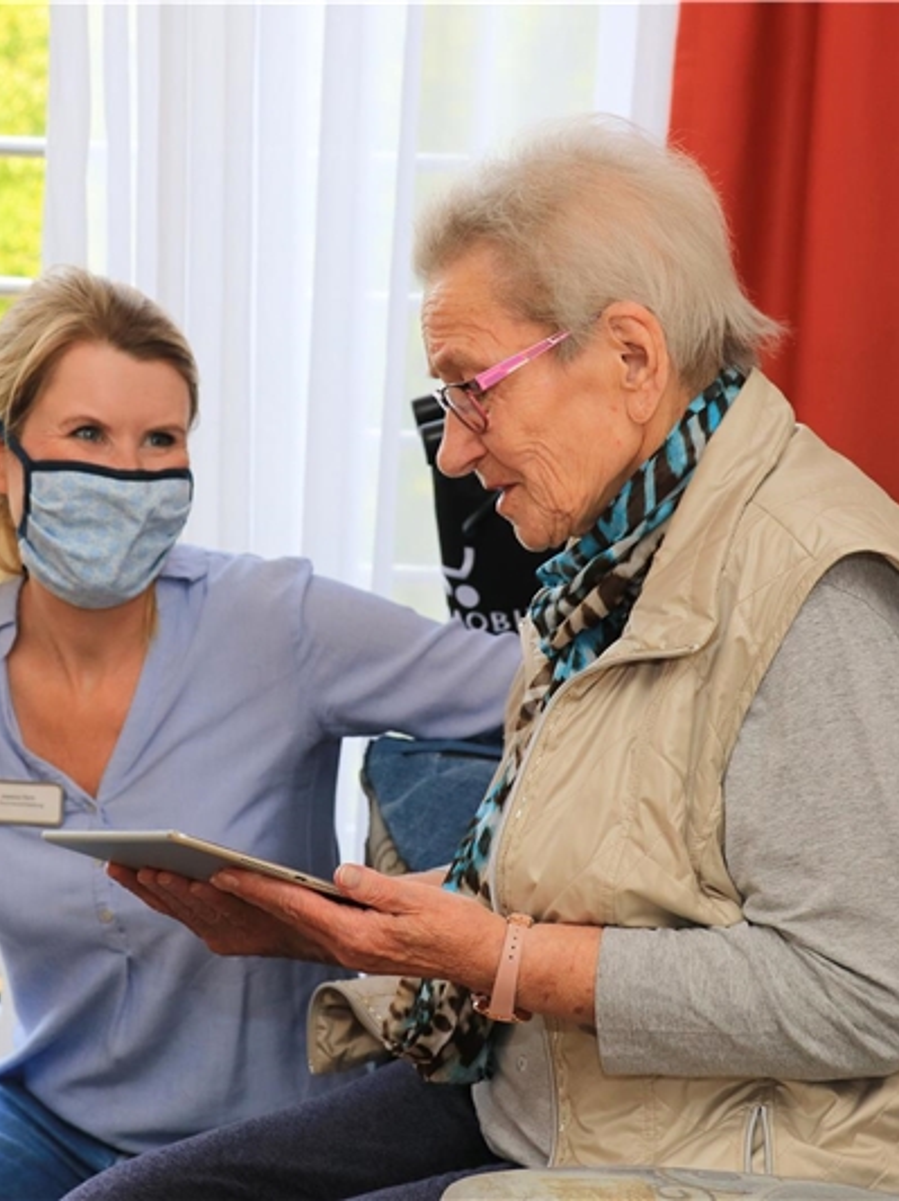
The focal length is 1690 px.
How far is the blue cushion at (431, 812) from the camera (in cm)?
183.9
